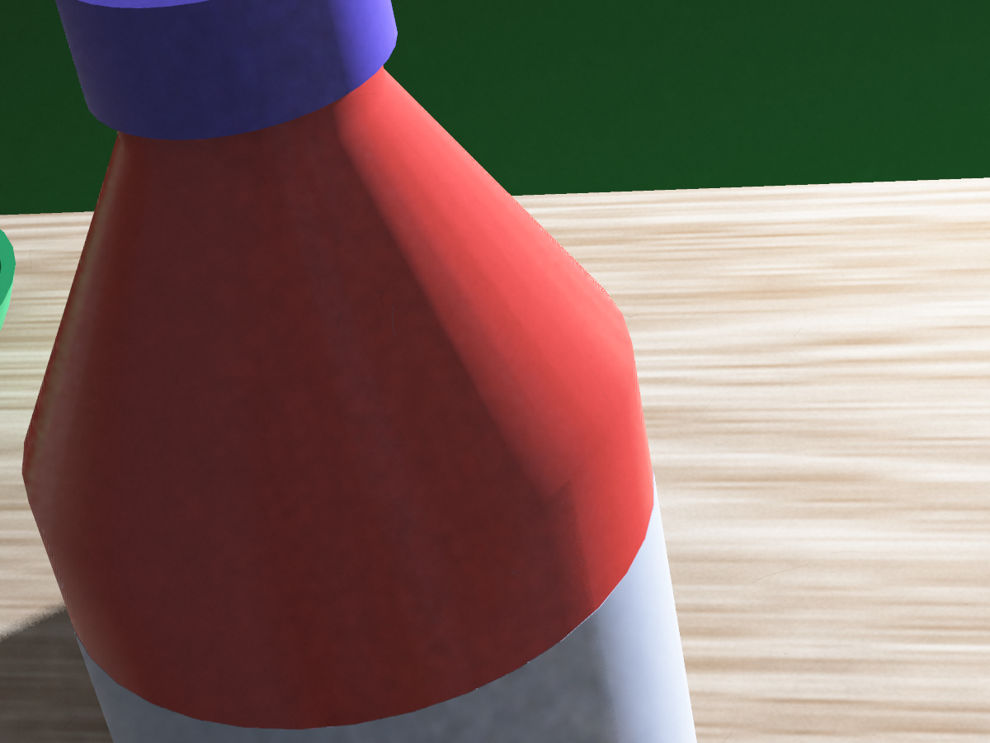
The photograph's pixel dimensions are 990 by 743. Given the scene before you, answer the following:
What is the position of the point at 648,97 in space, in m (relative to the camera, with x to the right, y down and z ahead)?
(0.200, -0.355, 2.940)

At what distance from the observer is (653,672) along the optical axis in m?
0.239

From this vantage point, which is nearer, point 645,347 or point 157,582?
point 157,582

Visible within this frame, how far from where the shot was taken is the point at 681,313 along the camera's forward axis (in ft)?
1.479

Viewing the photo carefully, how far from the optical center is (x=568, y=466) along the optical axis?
216mm

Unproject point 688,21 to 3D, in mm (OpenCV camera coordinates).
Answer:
(265, -479, 3101)

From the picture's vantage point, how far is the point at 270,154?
0.204 meters

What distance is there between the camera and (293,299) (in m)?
0.206

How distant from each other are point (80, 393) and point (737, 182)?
8.330 feet

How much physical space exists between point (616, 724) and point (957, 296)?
22.6cm

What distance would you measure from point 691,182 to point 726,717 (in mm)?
2415

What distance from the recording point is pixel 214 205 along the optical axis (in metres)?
0.206

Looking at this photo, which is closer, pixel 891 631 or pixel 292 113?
pixel 292 113

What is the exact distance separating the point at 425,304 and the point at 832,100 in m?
2.699

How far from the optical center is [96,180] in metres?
3.007

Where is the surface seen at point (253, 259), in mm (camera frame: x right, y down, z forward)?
(-22, -10, 206)

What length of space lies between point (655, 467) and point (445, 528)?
8.04 inches

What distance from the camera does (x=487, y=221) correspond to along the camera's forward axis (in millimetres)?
218

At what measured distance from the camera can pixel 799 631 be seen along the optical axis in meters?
0.368

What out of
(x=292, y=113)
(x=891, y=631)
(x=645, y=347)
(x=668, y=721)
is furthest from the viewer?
(x=645, y=347)

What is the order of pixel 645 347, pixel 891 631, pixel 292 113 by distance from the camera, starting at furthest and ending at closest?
pixel 645 347, pixel 891 631, pixel 292 113

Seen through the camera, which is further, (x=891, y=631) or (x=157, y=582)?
(x=891, y=631)

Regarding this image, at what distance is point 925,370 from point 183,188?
24.1cm
